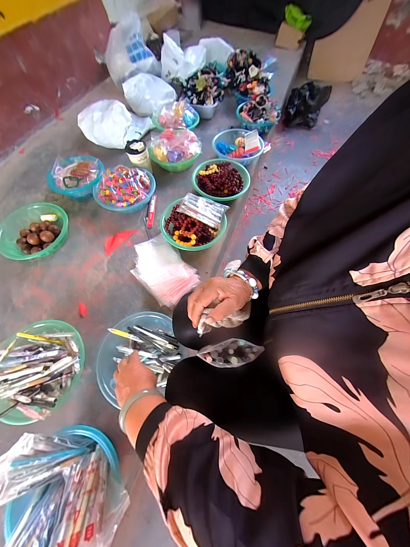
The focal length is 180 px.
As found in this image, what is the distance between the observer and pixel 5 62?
0.862m

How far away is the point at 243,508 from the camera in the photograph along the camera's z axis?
0.564ft

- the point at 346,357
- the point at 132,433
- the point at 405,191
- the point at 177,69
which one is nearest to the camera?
the point at 405,191

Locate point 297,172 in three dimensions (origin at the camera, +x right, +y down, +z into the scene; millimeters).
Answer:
(574, -628, 1141)

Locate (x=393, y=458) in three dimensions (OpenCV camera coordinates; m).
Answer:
(0.138, 0.135, 0.135)

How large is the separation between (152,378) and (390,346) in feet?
1.195

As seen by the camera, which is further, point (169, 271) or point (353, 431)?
point (169, 271)

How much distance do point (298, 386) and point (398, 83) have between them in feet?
8.524

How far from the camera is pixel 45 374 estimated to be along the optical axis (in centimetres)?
46.1

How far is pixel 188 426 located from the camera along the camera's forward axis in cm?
25.8

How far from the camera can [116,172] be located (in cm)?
73.2

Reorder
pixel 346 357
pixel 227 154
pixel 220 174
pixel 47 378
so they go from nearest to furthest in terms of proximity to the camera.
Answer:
pixel 346 357, pixel 47 378, pixel 220 174, pixel 227 154

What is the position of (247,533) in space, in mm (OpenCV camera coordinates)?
(36, 219, 155)

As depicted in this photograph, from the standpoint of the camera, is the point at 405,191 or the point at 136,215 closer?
the point at 405,191

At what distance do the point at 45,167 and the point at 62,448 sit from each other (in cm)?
117.0

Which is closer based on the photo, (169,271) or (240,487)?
(240,487)

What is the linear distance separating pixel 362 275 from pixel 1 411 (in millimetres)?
785

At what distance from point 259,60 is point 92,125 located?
116.6cm

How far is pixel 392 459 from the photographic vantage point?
0.443 feet

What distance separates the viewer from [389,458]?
0.450 feet

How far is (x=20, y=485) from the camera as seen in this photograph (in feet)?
1.200

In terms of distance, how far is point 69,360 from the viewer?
47.2cm

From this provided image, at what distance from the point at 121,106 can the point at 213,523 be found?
1321 mm
